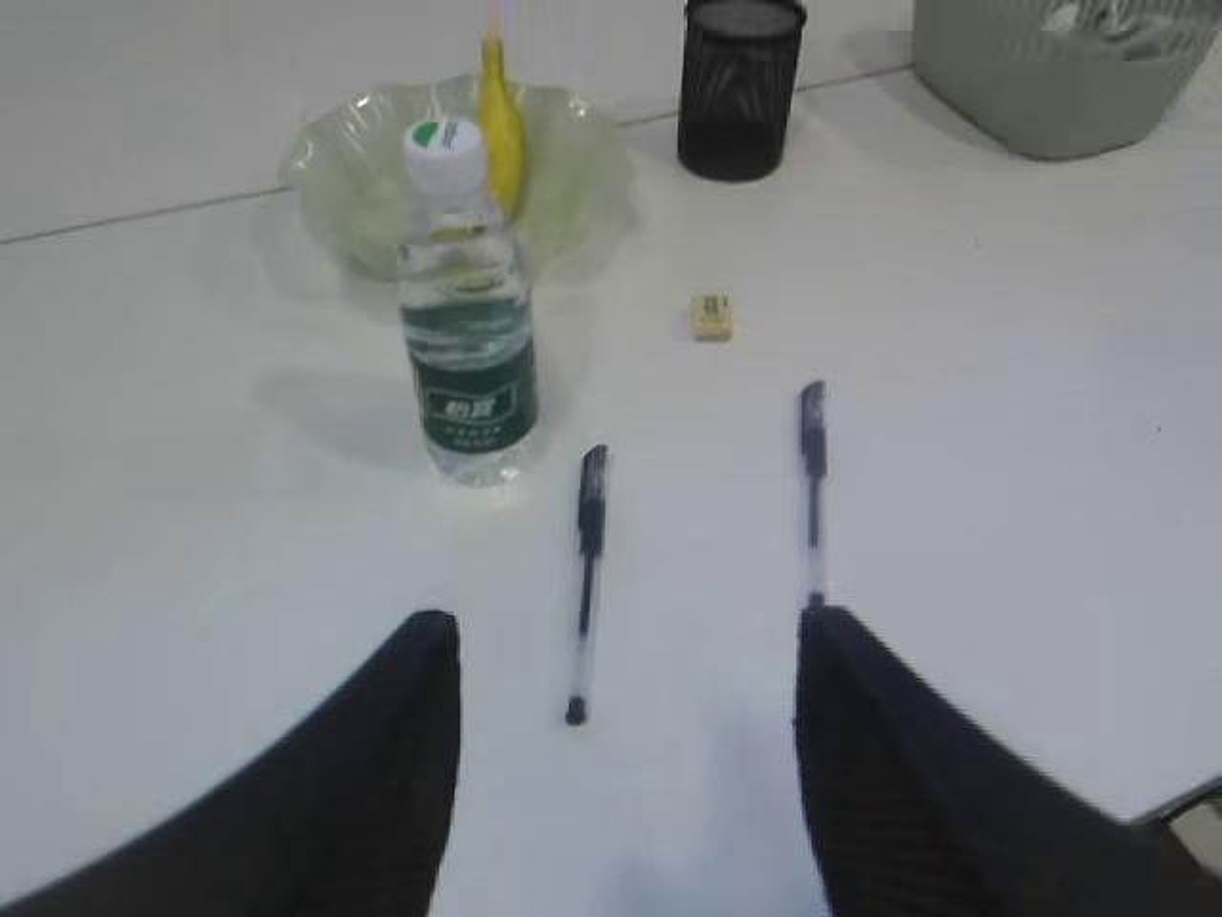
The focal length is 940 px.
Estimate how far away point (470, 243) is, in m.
0.388
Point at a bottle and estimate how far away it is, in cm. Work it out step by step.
Pixel: (464, 287)
Edges: (401, 307), (530, 296)
Size in the image = √((530 − 401)² + (307 − 296)²) = 129 px
Real size ≈ 5.6 cm
Depth = focal length × real size ÷ size in the image = 940 × 5.6 ÷ 129 = 40.8 cm
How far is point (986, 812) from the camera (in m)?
0.074
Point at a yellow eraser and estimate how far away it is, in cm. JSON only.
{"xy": [711, 306], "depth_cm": 56.6}
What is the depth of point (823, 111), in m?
0.760
